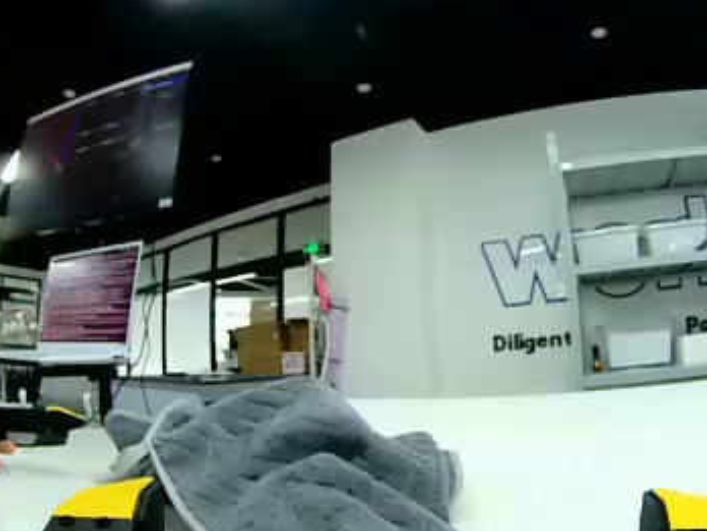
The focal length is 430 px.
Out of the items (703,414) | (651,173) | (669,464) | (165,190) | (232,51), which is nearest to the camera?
(669,464)

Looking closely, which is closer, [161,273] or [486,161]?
[486,161]

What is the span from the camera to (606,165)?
194.7 cm

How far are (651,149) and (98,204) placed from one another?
9.895ft

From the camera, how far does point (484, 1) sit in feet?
6.531

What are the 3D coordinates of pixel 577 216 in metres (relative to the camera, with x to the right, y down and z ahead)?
(1.433, -0.335, 2.491)

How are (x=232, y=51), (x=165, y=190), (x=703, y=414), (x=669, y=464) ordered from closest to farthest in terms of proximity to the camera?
(x=669, y=464)
(x=703, y=414)
(x=165, y=190)
(x=232, y=51)

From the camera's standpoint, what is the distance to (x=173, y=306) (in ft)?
16.493

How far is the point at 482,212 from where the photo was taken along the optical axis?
9.290 feet

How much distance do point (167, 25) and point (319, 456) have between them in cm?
265.6

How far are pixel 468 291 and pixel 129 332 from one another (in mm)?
2329

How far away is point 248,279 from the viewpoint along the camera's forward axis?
4495 mm

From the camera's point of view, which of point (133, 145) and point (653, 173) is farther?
point (653, 173)

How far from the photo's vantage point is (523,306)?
258.9 centimetres

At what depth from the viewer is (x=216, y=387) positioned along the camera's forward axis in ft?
7.367

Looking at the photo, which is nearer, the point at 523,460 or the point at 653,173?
the point at 523,460

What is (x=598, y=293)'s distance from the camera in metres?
2.347

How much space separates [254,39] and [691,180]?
2813 millimetres

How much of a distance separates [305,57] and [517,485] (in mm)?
2721

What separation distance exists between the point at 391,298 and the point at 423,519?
8.819ft

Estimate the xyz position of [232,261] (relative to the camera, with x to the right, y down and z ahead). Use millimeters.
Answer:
(-1340, -56, 4643)

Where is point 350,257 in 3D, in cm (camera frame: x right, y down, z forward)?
(-2.1, -5.8, 306.4)

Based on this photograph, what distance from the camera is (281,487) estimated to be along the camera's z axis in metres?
0.225
